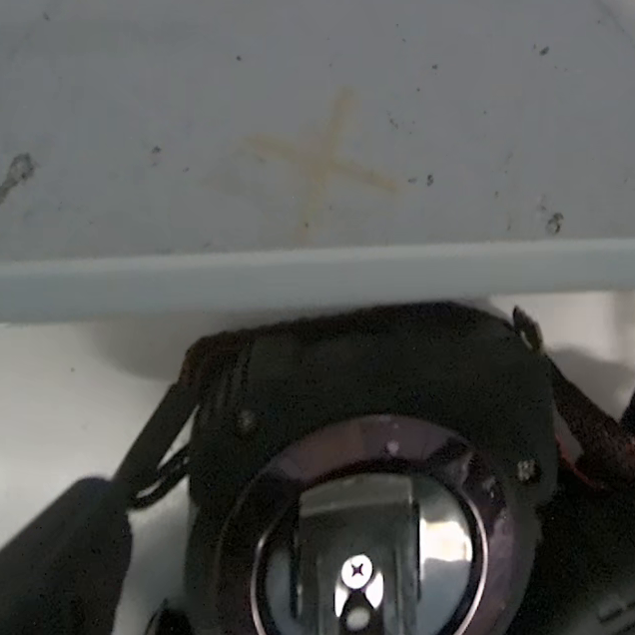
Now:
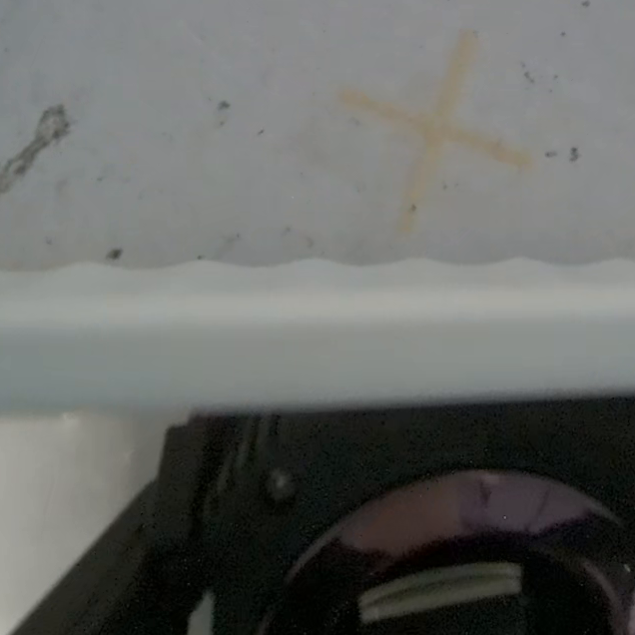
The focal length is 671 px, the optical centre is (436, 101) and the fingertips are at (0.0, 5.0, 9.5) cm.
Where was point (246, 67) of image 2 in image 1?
[173, 121]
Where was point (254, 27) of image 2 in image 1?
[180, 90]
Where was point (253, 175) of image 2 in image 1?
[180, 202]
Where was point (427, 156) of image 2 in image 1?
[316, 184]
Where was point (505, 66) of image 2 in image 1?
[375, 115]
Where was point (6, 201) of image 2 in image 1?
out of view
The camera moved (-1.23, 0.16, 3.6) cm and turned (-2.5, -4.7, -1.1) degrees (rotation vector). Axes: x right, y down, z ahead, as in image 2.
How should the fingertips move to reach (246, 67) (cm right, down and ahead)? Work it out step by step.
Match in image 1: (173, 121)
Lens distortion: small, but non-square pixels can throw off triangulation
Depth ≈ 10.2 cm
Right of the camera = (x - centre x) × depth / focal length = (246 - 436) × 10.2 / 671 = -2.9 cm
Down from the camera = (y - centre y) × depth / focal length = (67 - 101) × 10.2 / 671 = -0.5 cm
From the fingertips = (right, down, depth) - fingertips = (-2.9, -0.5, 10.2) - (0.0, 5.0, 9.5) = (-2.9, -5.5, 0.7) cm
Is that point where the fingertips would close? no
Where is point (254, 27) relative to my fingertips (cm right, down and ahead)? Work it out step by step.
Match in image 1: (180, 90)
Lens distortion: small, but non-square pixels can throw off triangulation
Depth ≈ 10.2 cm
Right of the camera = (x - centre x) × depth / focal length = (254 - 436) × 10.2 / 671 = -2.8 cm
Down from the camera = (y - centre y) × depth / focal length = (27 - 101) × 10.2 / 671 = -1.1 cm
From the fingertips = (right, down, depth) - fingertips = (-2.8, -1.1, 10.2) - (0.0, 5.0, 9.5) = (-2.8, -6.1, 0.7) cm
Is that point where the fingertips would close? no
